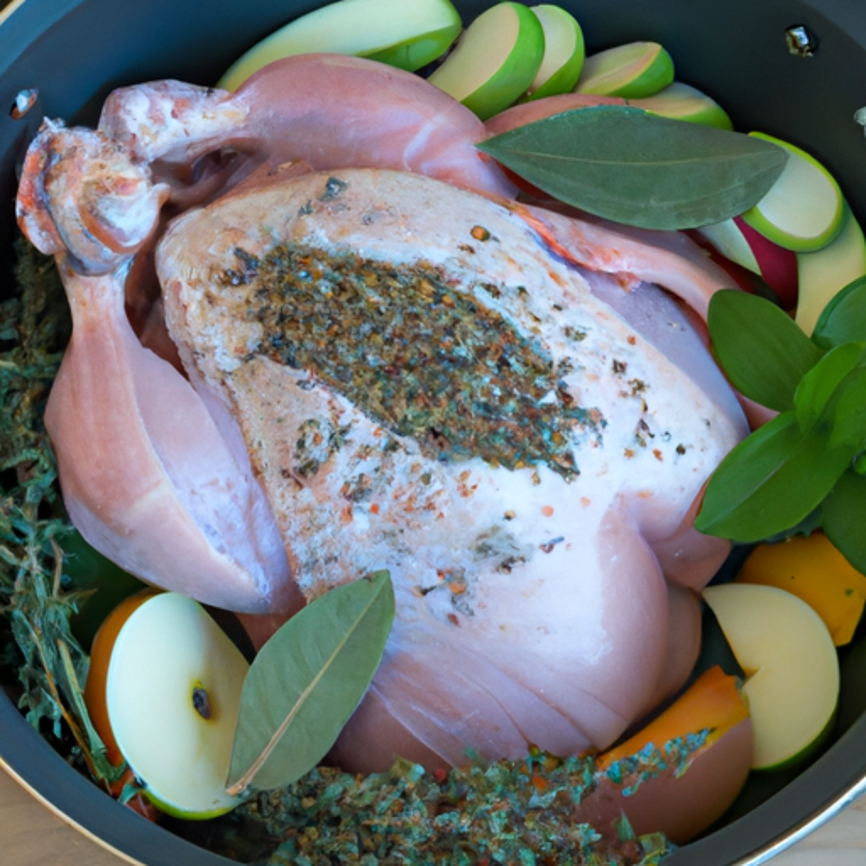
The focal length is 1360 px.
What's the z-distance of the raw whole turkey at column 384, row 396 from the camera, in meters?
0.408m
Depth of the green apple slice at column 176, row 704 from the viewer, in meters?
0.430m
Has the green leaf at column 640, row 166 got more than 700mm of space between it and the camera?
no
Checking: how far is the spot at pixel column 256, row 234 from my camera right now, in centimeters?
42.2cm
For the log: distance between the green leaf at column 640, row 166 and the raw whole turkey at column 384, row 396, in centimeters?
11.4cm
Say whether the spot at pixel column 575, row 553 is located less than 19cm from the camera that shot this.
no
